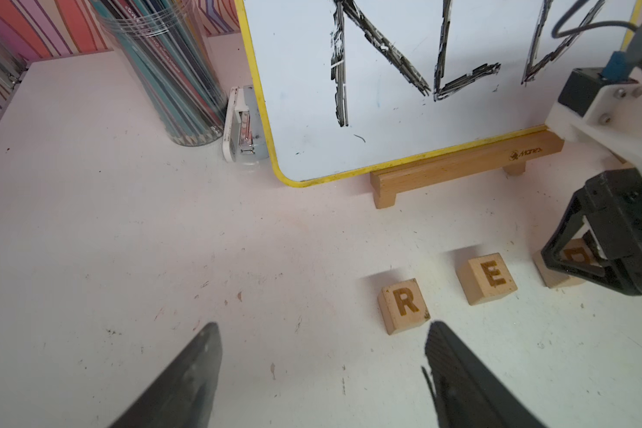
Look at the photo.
[request] Would the light-wood cube @ (401, 301) go between two walls 2 centimetres apart? Return a boolean.
[reply] false
[request] which one closer to camera, the light-wood cube @ (401, 301) or the wooden stand @ (508, 154)?
[reply] The light-wood cube is the nearer one.
[request] Measure how far the wooden stand @ (508, 154) and the light-wood cube @ (401, 301) are from each other. I need it in cm. No need to be exact.
[reply] I'd say 17 centimetres.
